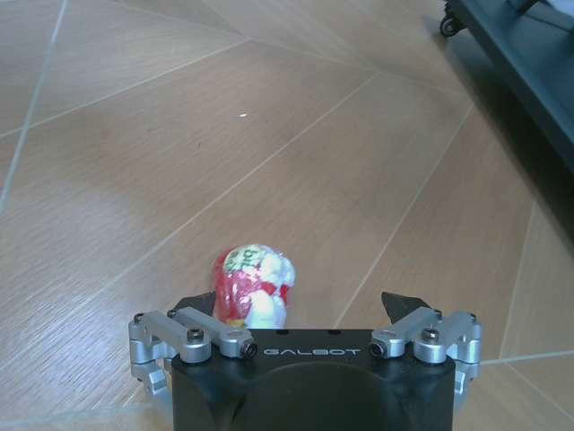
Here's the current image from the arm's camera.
**need distance pixel (101, 187) to pixel (26, 217)
Measure in centimetres. Reply in plain English.**
The distance separating pixel (101, 187) and pixel (26, 217) is roughly 5.5 centimeters.

**For pixel (108, 136) and pixel (26, 217), which is farther from the camera? Reply in plain English.**
Depth comparison of pixel (108, 136) and pixel (26, 217): the farther is pixel (108, 136).

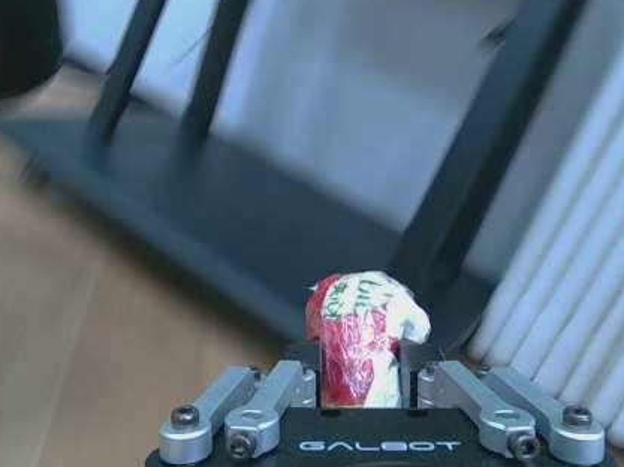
**need distance pixel (11, 274) to pixel (190, 145)
Measure in centimetres. Reply in plain English.**
The distance separating pixel (11, 274) and pixel (190, 145) is roughly 36.0 centimeters.

**For pixel (310, 29) and pixel (11, 274), which is farther from the camera? Reply in plain English.**
Depth comparison of pixel (310, 29) and pixel (11, 274): the farther is pixel (310, 29).

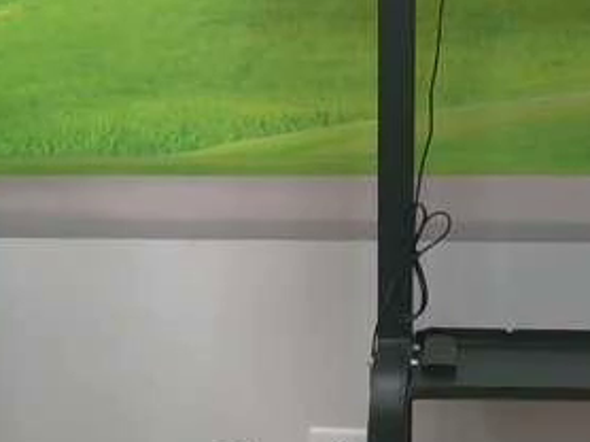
**need distance pixel (7, 283) to pixel (185, 219)
Measure in centimetres. Reply in plain English.**
The distance separating pixel (7, 283) and pixel (185, 219) is roughly 27.5 centimeters.

**For pixel (518, 30) and pixel (7, 283), which is farther from the camera? Reply in plain English.**
Depth comparison of pixel (518, 30) and pixel (7, 283): the farther is pixel (7, 283).

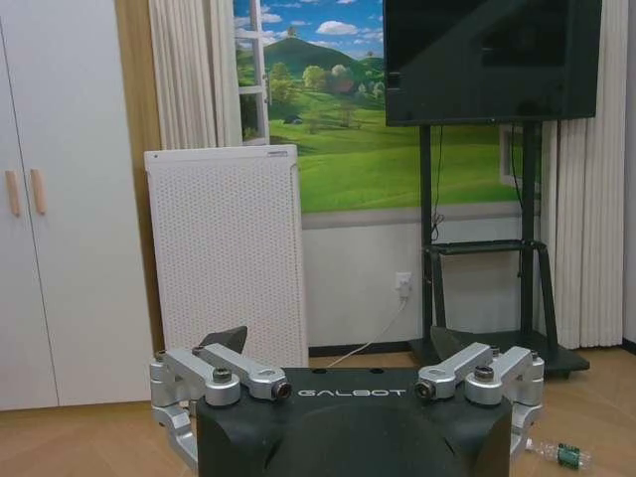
**need distance the green label at (559, 454) to pixel (509, 288)
Measure in centimetres. Reply in plain English.**
The distance separating the green label at (559, 454) and pixel (509, 288) is roughly 101.1 centimeters.

**For pixel (119, 66) and the green label at (559, 454), which is farther from the camera? Reply in plain English.**
Depth comparison of pixel (119, 66) and the green label at (559, 454): the farther is pixel (119, 66).

